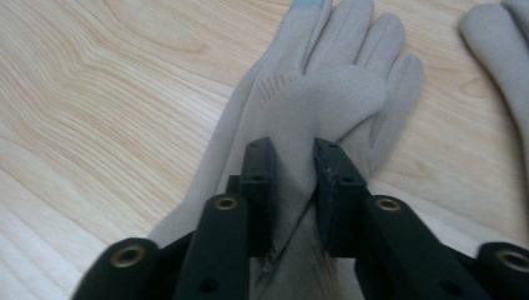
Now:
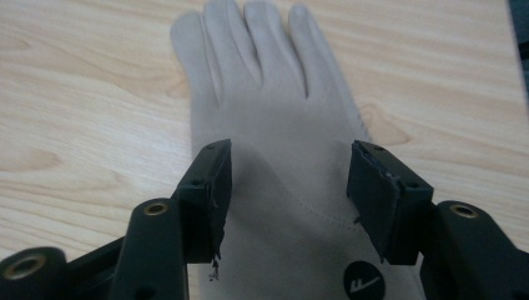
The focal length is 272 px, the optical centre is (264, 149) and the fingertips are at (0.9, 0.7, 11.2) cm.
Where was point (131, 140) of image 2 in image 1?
[430, 131]
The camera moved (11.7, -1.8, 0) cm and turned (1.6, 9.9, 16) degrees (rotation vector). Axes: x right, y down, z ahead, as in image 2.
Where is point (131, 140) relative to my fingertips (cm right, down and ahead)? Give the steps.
In image 1: (430, 131)
Lens distortion: small
Without the rotation = (430, 131) rotated by (-1.6, -9.9, -16) degrees = (362, 105)
Parallax in x = 362 − 131 = 231 px
Pixels from centre = 362 − 264 = 98 px
Depth = (focal length × move right − pixels from centre × move ahead) ÷ parallax = (272 × 11.7 − 98 × 0) ÷ 231 = (3182.4 − 0) ÷ 231 = 3182.4 ÷ 231 = 13.8 cm
Right of the camera = (x − centre x) × depth ÷ focal length = (131 − 264) × 13.8 ÷ 272 = -6.7 cm
Down from the camera = (y − centre y) × depth ÷ focal length = (140 − 149) × 13.8 ÷ 272 = -0.5 cm
From the fingertips = (right, down, depth) − fingertips = (-6.7, -0.5, 13.8) − (0.9, 0.7, 11.2) = (-7.6, -1.2, 2.6) cm
Would the fingertips close on that exact spot? no
